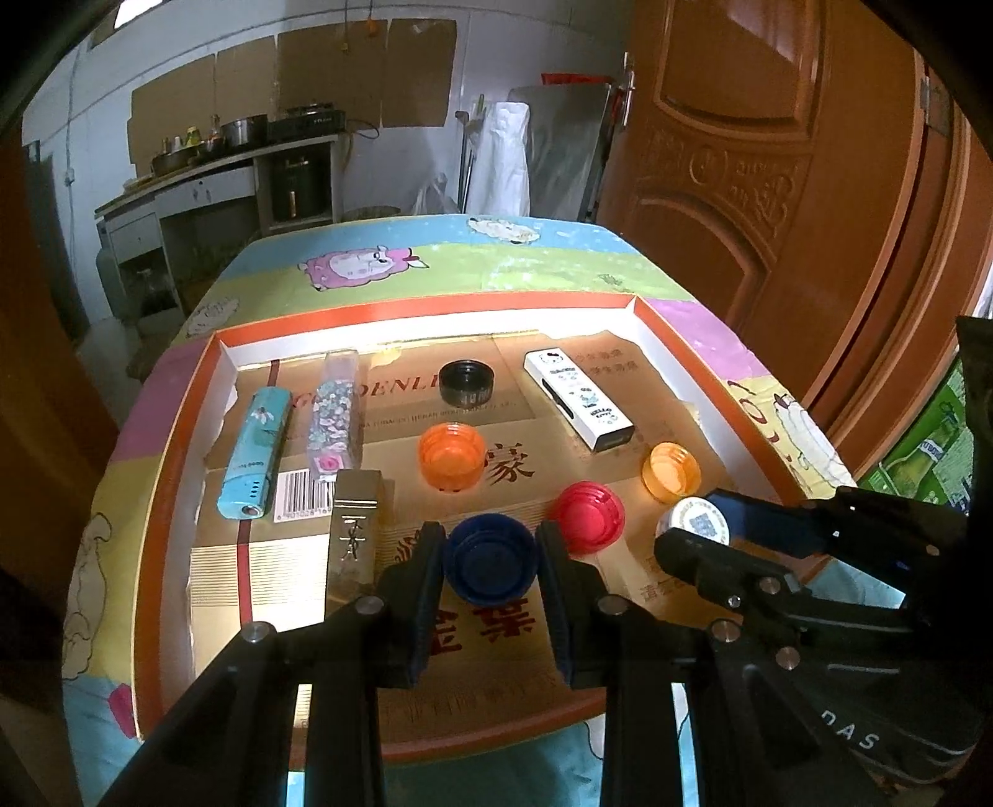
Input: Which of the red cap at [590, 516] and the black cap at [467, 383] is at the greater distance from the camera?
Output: The black cap.
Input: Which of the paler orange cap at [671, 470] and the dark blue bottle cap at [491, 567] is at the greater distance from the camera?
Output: The paler orange cap.
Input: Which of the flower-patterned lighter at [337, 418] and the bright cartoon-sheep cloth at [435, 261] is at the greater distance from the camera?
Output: The bright cartoon-sheep cloth.
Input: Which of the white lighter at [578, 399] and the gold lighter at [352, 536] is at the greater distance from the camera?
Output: The white lighter.
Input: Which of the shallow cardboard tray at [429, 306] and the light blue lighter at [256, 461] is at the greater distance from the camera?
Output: The shallow cardboard tray.
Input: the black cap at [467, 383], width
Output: 2.9 cm.
